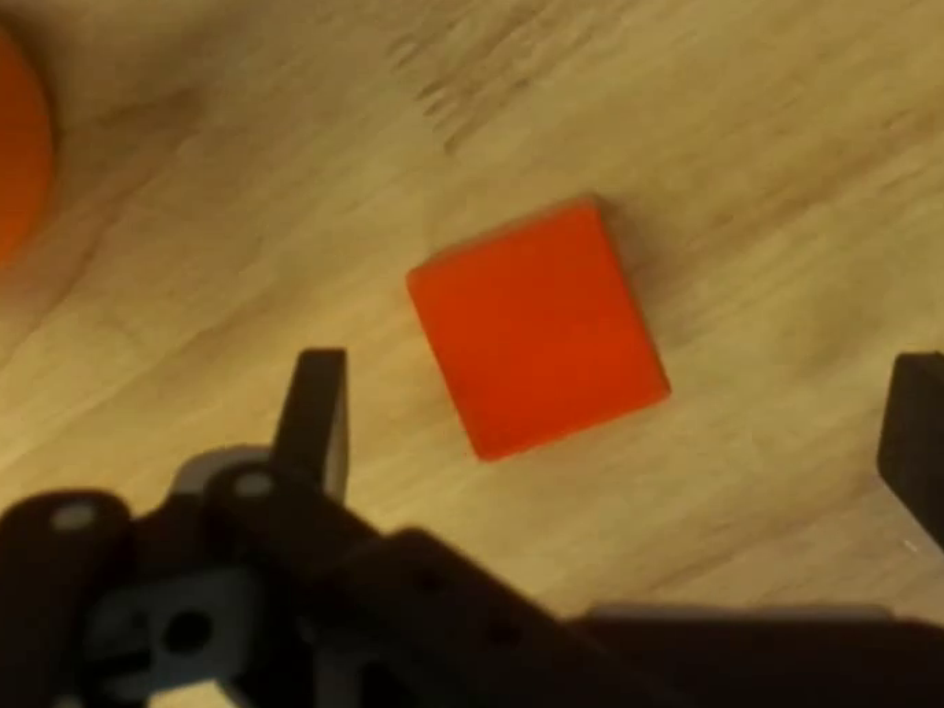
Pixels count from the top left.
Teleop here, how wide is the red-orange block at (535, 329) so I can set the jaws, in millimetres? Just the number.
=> 31
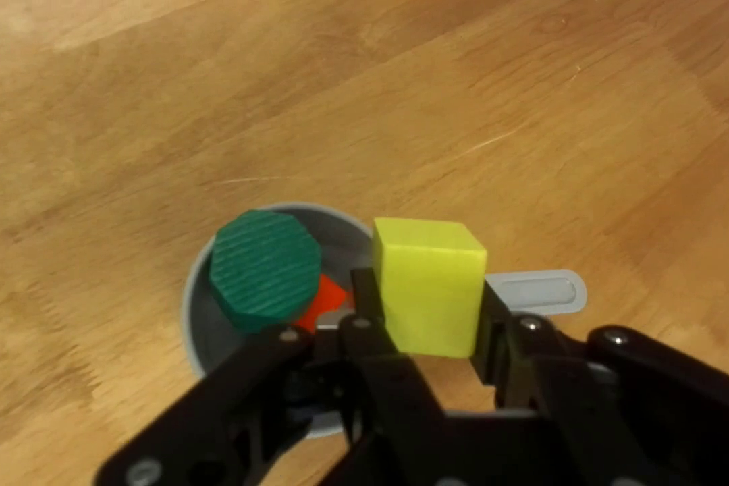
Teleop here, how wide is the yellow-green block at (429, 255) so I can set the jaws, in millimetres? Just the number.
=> 31
